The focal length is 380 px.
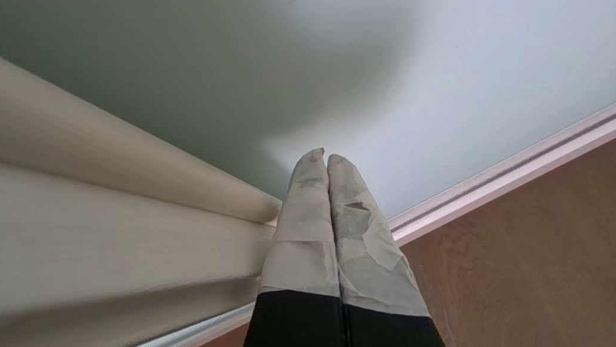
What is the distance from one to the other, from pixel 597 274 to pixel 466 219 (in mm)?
252

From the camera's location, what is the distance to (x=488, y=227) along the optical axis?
777 millimetres

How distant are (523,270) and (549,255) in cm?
5.7

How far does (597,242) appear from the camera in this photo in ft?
2.472

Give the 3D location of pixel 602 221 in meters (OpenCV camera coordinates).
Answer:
(0.571, 0.095, 0.763)

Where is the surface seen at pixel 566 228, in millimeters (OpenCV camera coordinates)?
(502, 108, 761)

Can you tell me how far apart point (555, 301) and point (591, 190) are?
23.2cm

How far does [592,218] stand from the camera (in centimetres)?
76.4

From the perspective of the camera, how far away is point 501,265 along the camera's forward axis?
0.759 meters

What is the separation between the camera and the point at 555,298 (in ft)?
2.413

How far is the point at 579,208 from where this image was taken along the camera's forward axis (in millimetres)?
768

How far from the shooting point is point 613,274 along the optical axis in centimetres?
74.0

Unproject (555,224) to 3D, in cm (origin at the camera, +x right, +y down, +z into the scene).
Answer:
(48.3, 10.1, 76.5)

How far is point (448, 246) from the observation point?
778 mm

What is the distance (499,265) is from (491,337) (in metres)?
0.136

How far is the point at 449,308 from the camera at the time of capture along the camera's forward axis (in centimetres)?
75.3
